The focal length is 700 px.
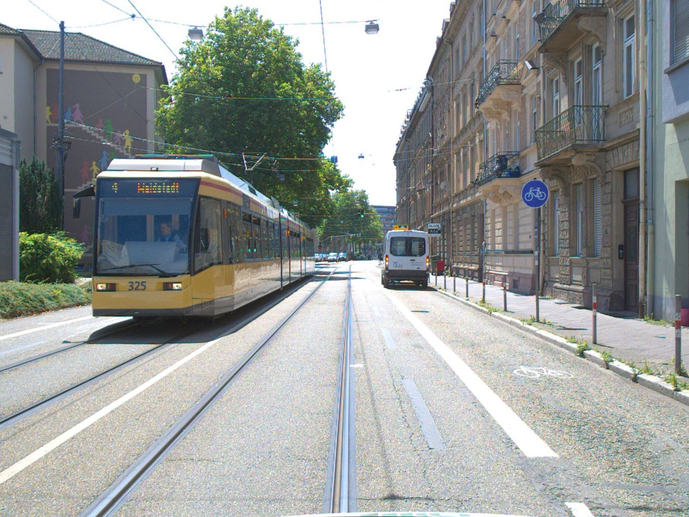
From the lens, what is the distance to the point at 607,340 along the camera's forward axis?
1177cm

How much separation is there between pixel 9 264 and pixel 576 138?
21.8 metres

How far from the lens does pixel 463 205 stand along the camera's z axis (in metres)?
40.0

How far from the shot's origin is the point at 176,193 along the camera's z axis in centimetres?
1390

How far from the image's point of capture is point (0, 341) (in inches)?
501

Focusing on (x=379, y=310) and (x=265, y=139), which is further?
(x=265, y=139)

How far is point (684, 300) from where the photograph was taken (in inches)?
548

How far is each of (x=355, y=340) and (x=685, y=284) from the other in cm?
696

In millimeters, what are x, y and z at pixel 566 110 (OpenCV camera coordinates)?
(6774, -4305, 20894)

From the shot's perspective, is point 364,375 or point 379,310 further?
point 379,310

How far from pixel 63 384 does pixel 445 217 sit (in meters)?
40.8

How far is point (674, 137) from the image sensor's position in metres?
13.9

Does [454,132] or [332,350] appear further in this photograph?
[454,132]

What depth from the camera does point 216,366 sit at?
9.64m

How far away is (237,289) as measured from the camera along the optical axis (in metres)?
15.5

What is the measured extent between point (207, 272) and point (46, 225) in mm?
22918

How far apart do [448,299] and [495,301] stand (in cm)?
284

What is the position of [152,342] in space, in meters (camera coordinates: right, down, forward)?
(-3.38, 1.40, 12.43)

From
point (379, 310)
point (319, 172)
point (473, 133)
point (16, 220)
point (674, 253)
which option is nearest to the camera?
point (674, 253)

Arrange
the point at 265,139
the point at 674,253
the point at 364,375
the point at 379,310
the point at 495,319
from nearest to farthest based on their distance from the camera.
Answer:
the point at 364,375 < the point at 674,253 < the point at 495,319 < the point at 379,310 < the point at 265,139

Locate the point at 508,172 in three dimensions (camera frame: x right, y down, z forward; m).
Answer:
(6.31, -3.17, 26.42)

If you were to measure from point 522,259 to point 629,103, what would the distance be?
425 inches

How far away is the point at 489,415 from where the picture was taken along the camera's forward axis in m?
6.71
